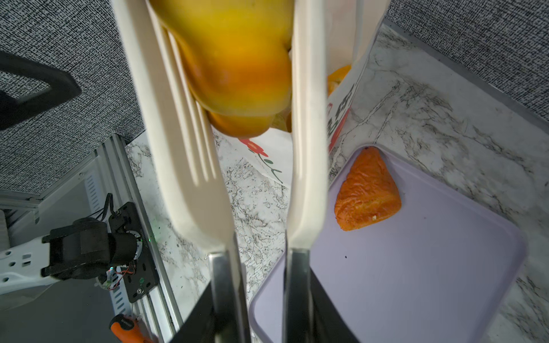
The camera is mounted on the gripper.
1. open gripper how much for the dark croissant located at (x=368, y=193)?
3.9 inches.
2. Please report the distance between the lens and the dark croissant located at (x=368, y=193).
12.2 inches.
